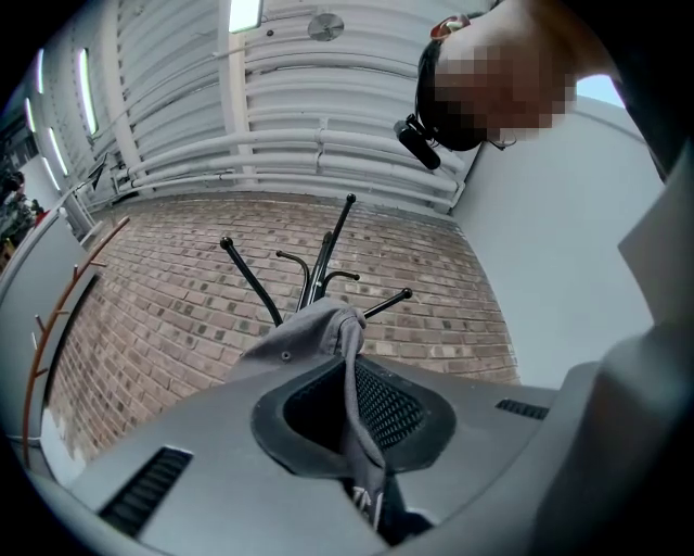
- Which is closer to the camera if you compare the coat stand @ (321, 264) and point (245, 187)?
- The coat stand @ (321, 264)
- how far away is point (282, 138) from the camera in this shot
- 82.0 centimeters
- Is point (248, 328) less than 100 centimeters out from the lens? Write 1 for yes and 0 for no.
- 1
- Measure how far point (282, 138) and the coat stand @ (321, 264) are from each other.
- 103.1 centimeters
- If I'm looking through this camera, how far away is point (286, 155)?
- 92.1 centimeters
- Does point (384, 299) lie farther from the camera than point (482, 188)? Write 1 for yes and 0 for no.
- 0
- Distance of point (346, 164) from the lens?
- 93.5 centimeters
